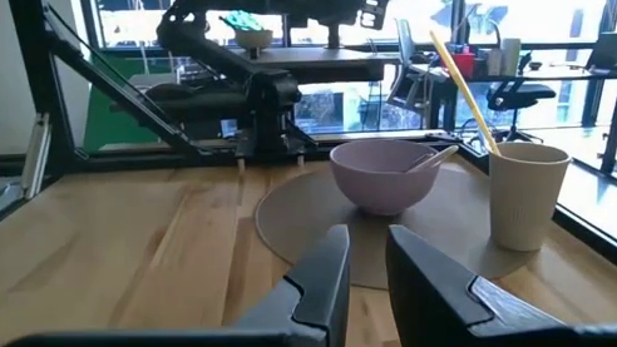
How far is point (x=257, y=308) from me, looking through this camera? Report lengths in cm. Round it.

6 cm.

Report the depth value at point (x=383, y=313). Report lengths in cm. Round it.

34 cm.

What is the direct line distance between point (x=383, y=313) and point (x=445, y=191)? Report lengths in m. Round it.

0.31 m.

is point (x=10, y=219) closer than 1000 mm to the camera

Yes.

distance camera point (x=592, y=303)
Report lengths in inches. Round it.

14 in.

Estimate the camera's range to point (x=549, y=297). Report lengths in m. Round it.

0.36 m.

